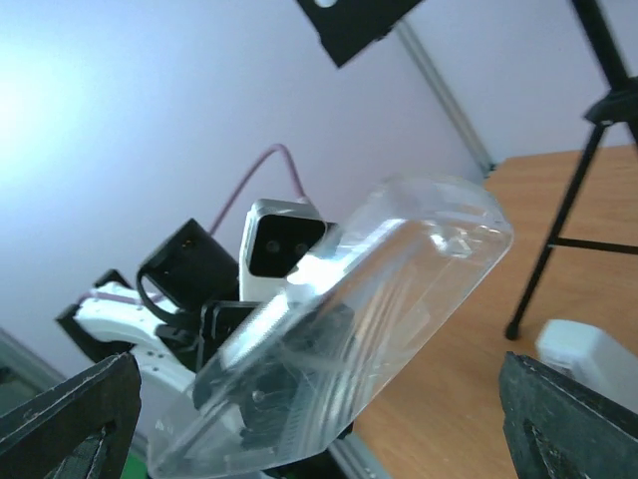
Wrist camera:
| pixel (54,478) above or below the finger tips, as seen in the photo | below |
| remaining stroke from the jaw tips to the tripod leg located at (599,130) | 0.321 m |
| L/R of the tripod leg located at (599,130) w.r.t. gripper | right |
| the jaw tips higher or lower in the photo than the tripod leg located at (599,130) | lower |
